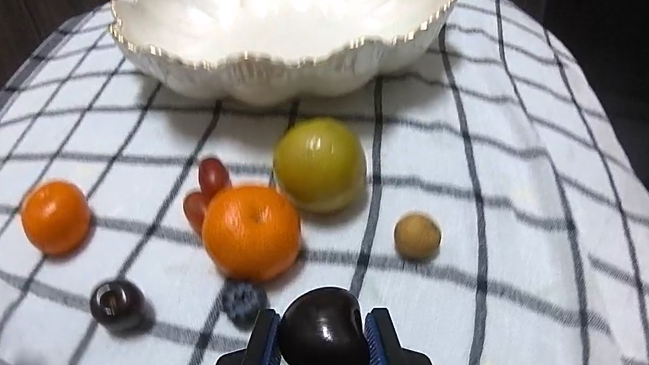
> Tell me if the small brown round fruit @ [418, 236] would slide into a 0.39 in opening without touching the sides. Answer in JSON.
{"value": false}
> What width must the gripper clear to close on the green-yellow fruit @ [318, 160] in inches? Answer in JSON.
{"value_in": 1.8}
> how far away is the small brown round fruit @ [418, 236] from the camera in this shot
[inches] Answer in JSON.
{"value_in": 7.2}
